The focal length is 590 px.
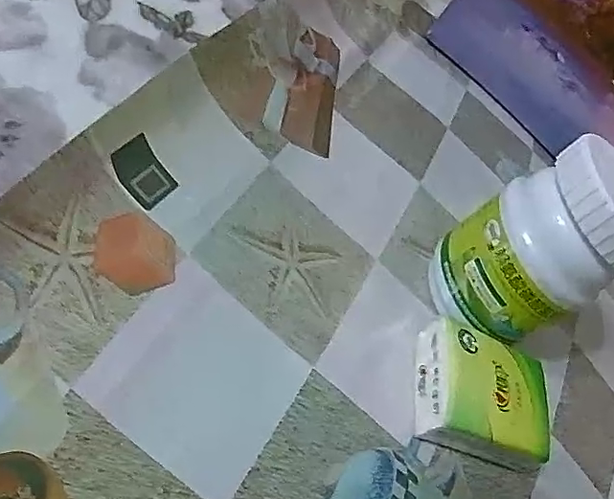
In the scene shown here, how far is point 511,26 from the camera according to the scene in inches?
14.97

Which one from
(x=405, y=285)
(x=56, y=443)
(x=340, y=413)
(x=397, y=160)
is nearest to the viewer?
(x=56, y=443)

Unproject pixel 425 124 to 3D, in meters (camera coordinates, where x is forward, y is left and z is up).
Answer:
(0.341, -0.072, 0.075)

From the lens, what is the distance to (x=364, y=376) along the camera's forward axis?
226mm

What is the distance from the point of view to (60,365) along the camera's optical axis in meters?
0.163

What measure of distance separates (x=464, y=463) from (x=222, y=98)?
7.15 inches

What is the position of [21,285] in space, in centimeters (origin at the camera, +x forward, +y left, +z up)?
(16.4, 8.6, -0.9)

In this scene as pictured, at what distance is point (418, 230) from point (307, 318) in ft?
0.293

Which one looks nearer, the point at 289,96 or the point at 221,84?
the point at 221,84

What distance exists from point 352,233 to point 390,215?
0.029 m

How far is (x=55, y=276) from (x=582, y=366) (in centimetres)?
28.0

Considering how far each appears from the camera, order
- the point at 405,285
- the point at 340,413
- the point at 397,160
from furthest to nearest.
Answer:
the point at 397,160 → the point at 405,285 → the point at 340,413

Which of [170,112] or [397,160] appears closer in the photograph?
[170,112]

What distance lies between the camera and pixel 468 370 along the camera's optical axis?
222 millimetres

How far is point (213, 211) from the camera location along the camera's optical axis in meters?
0.223

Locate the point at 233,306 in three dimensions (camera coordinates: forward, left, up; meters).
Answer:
(0.209, 0.026, -0.021)

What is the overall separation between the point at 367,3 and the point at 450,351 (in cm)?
25.4

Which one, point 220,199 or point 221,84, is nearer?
point 220,199

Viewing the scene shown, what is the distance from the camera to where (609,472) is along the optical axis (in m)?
0.284

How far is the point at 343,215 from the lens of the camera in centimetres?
26.4

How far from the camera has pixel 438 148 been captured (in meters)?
0.333

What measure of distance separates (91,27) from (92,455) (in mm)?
204

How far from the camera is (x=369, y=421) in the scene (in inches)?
8.53
